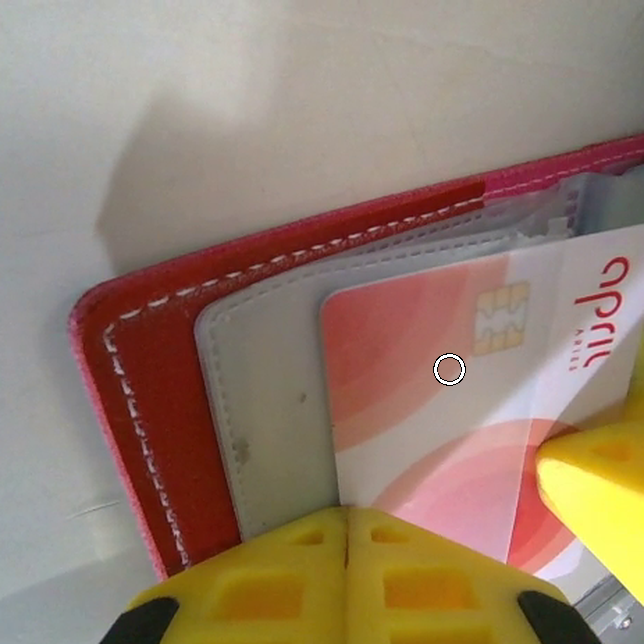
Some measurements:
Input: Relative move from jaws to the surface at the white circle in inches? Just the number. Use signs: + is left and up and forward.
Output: -0.6, 1.2, 0.2
